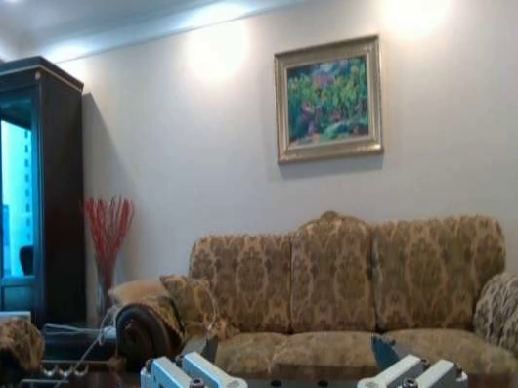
Question: depth from camera for the framed painting at pixel (x=327, y=87)
[m] A rough figure will do.
Answer: roughly 2.4 meters

Question: how wide is the framed painting at pixel (x=327, y=87), more than 1 meter? Answer yes or no.
Answer: no

